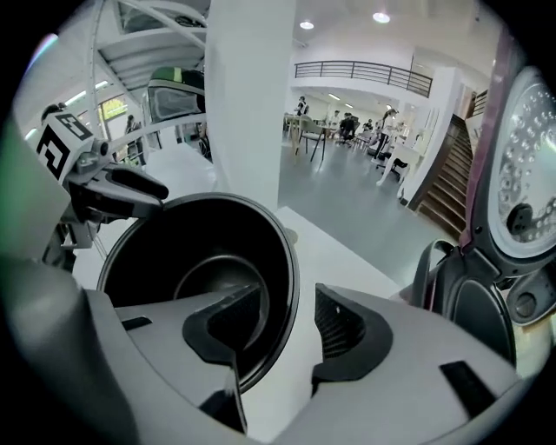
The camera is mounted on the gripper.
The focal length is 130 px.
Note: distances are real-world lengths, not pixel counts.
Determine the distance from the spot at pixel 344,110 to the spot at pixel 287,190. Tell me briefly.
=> roughly 15.4 feet
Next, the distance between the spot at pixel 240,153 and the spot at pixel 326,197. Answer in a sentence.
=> They're about 4.3 feet apart.
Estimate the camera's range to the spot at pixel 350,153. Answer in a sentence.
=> The spot at pixel 350,153 sits about 10.3 feet away.
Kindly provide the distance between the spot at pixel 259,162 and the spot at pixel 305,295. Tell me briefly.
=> 1.7 feet
